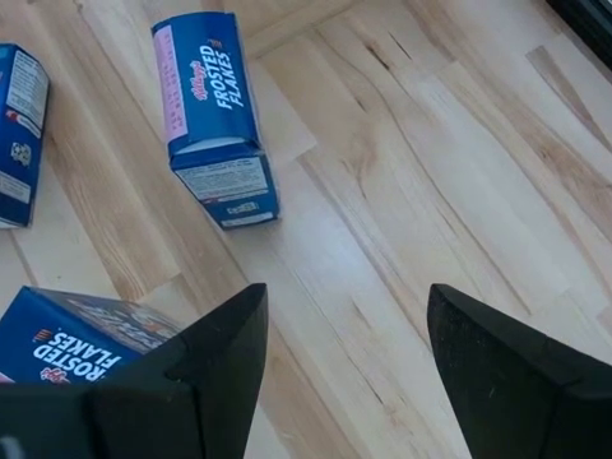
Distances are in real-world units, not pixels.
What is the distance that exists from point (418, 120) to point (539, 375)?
273 millimetres

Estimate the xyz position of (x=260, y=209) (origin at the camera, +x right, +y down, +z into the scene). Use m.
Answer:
(-0.028, -0.012, 0.254)

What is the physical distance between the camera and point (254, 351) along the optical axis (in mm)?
87

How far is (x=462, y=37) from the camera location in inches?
12.83

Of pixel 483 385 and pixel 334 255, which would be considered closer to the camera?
pixel 483 385

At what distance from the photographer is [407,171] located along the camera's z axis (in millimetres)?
299

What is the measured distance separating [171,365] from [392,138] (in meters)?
0.272

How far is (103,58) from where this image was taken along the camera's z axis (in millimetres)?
326

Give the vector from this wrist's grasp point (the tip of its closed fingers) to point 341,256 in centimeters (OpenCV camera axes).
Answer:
(1.2, 0.0, 17.6)

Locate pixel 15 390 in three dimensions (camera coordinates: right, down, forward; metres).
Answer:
(-0.024, 0.014, 0.035)

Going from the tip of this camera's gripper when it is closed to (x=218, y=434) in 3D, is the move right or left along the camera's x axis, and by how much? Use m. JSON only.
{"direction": "left", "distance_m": 0.026}

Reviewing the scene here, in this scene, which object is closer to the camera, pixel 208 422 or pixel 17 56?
pixel 208 422

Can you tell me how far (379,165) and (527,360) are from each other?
246 mm

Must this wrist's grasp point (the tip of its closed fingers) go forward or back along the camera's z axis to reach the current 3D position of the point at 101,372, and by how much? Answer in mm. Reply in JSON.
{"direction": "forward", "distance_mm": 41}

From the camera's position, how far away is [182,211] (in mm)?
294

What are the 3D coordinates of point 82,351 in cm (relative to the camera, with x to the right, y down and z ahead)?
(-8.3, 4.5, 15.3)

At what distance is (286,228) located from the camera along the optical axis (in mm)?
290

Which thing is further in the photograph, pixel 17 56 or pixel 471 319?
pixel 17 56

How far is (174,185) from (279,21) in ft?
0.520

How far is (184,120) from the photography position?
171mm

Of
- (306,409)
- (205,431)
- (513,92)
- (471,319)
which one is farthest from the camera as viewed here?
(513,92)

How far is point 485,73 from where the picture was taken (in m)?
0.318

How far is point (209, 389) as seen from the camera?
6.1 cm

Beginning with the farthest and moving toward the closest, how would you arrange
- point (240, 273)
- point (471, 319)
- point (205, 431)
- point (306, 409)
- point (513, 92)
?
point (513, 92) → point (240, 273) → point (306, 409) → point (471, 319) → point (205, 431)

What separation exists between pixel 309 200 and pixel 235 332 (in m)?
0.224

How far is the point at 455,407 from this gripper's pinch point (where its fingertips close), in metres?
0.035

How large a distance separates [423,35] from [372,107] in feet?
0.257
